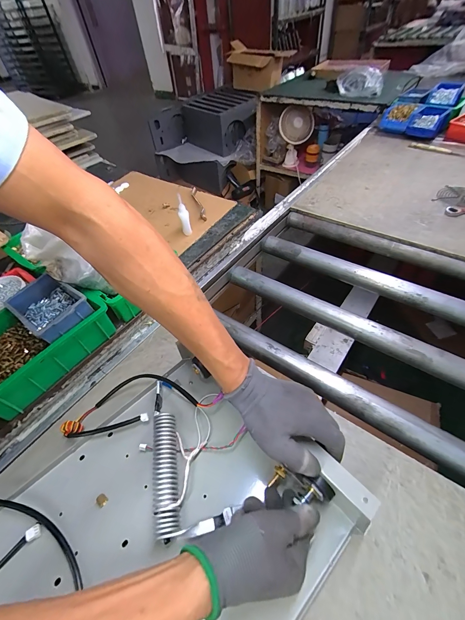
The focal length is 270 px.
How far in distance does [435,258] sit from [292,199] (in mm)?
420

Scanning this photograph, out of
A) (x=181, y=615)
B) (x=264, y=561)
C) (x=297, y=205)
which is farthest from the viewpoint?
(x=297, y=205)

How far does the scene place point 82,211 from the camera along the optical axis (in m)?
0.242

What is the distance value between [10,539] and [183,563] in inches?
10.78

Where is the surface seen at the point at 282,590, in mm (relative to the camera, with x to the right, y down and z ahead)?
(44, 248, 242)

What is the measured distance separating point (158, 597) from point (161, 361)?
13.31 inches

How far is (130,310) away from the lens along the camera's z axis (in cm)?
55.5

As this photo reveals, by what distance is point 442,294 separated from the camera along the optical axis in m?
0.563

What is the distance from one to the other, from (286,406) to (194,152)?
2.187m

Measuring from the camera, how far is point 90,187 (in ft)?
0.799

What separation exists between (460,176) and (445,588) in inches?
37.37

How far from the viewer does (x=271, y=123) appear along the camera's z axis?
1683 mm

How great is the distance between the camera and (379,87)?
1.298m

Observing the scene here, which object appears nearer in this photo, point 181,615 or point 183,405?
point 181,615

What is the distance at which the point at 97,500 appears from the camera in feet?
1.167

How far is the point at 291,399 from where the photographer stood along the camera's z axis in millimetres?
311

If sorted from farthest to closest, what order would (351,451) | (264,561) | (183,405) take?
(183,405) → (351,451) → (264,561)

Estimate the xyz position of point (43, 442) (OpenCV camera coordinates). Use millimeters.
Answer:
(-297, 208, 430)

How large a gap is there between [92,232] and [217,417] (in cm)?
31.1

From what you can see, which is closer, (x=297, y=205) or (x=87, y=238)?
(x=87, y=238)

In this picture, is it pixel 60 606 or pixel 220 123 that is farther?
pixel 220 123

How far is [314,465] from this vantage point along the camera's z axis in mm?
284

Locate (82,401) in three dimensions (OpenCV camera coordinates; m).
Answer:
(-0.257, 0.156, 0.469)
